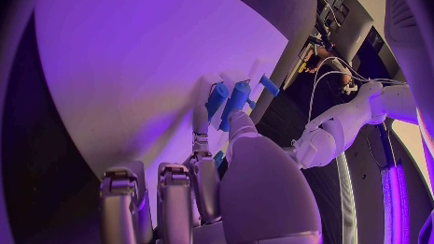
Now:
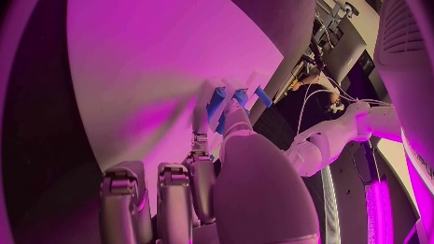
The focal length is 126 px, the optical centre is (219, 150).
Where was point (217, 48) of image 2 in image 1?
[210, 41]
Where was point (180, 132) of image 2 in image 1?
[182, 134]
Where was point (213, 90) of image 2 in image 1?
[210, 86]
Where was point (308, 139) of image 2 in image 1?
[320, 126]
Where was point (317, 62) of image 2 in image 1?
[325, 42]
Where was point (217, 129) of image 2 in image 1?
[220, 127]
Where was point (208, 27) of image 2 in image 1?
[195, 21]
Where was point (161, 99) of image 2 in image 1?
[154, 106]
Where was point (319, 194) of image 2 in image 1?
[336, 182]
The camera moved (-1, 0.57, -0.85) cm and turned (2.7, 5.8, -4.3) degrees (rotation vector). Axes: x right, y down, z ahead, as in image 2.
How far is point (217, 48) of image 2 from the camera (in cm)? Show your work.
Match in image 1: (210, 41)
Lens distortion: too large to triangulate
Depth ≈ 10.2 cm
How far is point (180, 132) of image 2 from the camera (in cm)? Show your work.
Match in image 1: (182, 134)
Lens distortion: small
Without the rotation = (182, 134) rotated by (-2.7, -5.8, 4.3) degrees = (169, 136)
Shift in x = 169 − 180 = -11 px
Pixels from centre = 169 − 219 = -50 px
Depth = (focal length × move right − pixels from centre × move ahead) / shift = (126 × (-1) − (-50) × (-0.85)) / (-11) = (-126 − 42.5) / (-11) = -168.5 / (-11) = 15.3 cm
